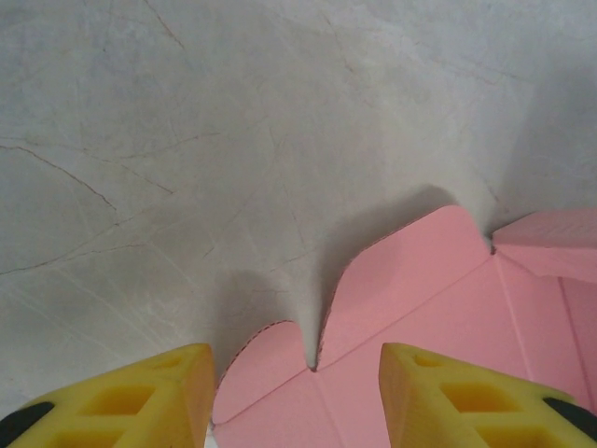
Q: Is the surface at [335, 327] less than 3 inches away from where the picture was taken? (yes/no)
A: no
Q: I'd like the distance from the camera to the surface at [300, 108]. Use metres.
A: 0.132
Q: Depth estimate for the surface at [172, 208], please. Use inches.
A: 4.6
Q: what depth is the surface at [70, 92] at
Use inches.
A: 4.1
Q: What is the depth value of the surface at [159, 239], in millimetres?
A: 114
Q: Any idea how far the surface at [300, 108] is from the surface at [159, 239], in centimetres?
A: 6.7
